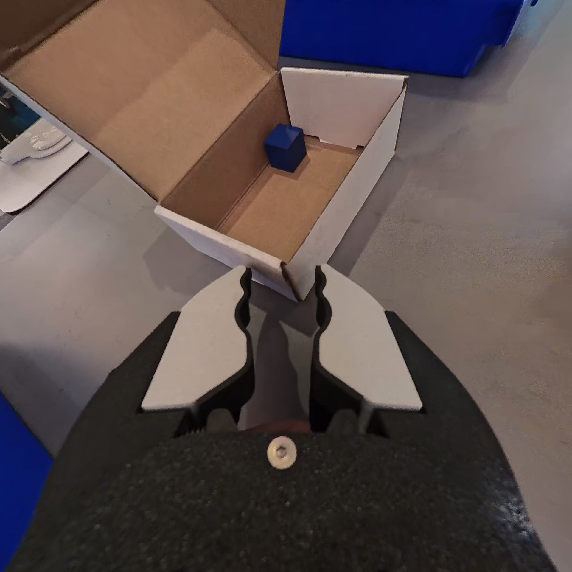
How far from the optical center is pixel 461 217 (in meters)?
0.169

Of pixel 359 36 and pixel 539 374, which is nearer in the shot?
pixel 539 374

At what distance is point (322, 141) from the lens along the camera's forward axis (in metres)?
0.220

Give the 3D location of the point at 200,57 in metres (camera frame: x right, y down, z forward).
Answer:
(-0.060, -0.162, 0.170)

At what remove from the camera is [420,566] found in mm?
36

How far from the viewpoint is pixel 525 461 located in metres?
0.113

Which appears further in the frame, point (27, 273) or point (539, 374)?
point (27, 273)

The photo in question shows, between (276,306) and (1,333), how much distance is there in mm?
256

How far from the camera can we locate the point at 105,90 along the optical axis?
0.148 metres

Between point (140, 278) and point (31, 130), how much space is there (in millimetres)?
371

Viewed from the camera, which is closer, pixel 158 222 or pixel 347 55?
pixel 158 222

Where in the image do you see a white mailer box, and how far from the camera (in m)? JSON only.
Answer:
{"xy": [337, 222], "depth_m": 0.157}

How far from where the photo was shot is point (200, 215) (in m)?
0.188

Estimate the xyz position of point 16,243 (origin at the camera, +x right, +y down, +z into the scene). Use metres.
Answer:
(-0.300, -0.047, 0.267)

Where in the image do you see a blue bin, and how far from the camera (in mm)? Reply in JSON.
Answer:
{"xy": [402, 34], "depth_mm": 216}

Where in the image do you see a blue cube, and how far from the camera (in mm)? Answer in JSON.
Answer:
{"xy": [285, 149], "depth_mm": 196}

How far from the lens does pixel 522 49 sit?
0.220m

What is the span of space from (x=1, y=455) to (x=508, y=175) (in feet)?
1.228

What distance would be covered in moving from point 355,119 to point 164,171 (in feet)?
0.489

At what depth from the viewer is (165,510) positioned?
1.64 inches
